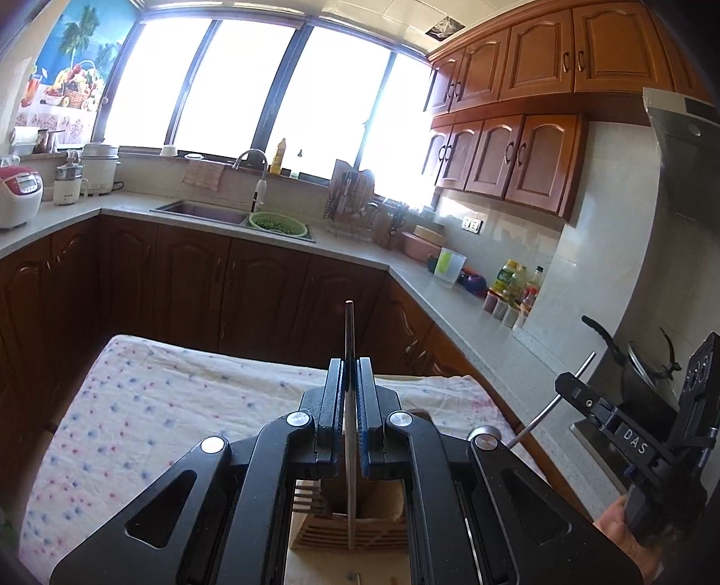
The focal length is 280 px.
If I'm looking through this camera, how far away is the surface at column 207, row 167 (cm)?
About 139.9 cm from the camera.

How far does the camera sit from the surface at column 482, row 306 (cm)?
It's about 112.4 cm away.

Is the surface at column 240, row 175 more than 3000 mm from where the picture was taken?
no

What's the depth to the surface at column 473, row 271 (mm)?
Close to 1492 mm.

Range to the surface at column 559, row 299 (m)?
Approximately 0.726 m.

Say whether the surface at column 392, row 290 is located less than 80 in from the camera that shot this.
yes

